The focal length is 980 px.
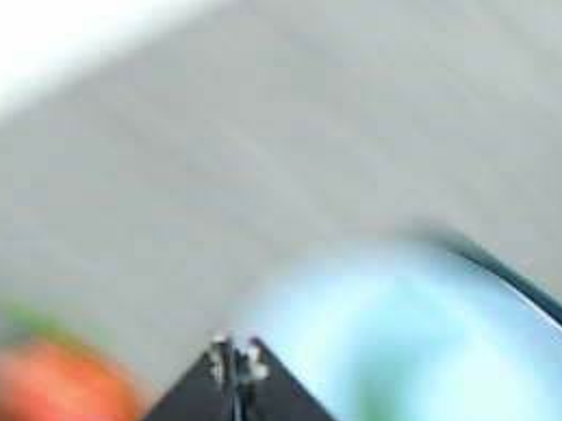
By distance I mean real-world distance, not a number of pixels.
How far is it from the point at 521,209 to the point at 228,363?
0.621m

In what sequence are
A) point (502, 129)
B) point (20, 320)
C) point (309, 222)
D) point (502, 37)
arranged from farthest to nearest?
1. point (502, 37)
2. point (502, 129)
3. point (309, 222)
4. point (20, 320)

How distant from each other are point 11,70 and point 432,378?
41.3 cm

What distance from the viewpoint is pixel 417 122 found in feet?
2.585

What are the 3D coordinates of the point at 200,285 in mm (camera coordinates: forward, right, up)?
(677, -55, -52)

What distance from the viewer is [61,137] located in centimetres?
79.3

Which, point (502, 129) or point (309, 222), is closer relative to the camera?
point (309, 222)

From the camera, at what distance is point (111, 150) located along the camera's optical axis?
779 mm

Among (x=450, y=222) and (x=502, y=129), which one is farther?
(x=502, y=129)

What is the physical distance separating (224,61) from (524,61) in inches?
10.03

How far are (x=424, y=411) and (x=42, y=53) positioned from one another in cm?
42.2

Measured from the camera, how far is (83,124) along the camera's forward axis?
80.5 cm

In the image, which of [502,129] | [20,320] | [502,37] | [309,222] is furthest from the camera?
[502,37]

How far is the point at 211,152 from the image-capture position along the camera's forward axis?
0.772 meters

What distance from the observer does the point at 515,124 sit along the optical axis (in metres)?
0.784

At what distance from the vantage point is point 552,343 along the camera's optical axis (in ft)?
2.062

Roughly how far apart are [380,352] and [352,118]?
234 millimetres

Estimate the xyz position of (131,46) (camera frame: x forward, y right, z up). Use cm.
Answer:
(85.6, -13.2, 14.4)

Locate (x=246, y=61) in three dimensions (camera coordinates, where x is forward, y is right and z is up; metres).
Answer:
(0.855, -0.030, 0.130)

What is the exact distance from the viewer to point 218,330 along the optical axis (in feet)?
2.129

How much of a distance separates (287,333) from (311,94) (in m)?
0.250

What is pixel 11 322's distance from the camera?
25.98 inches
